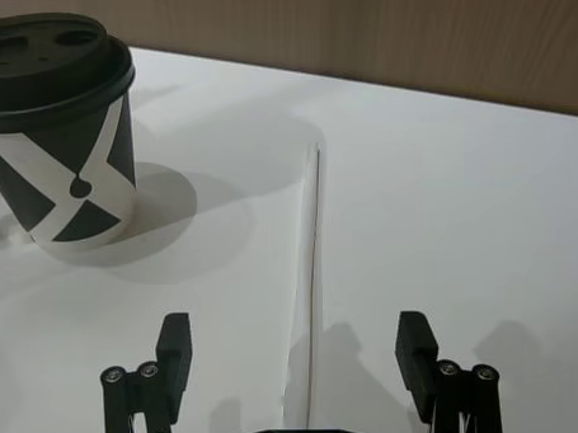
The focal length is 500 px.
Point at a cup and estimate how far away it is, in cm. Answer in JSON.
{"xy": [46, 128], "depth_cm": 21.1}
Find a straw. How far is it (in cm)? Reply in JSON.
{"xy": [314, 249], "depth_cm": 27.9}
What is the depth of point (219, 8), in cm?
42.1
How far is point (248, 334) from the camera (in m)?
0.238
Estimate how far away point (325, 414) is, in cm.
20.8
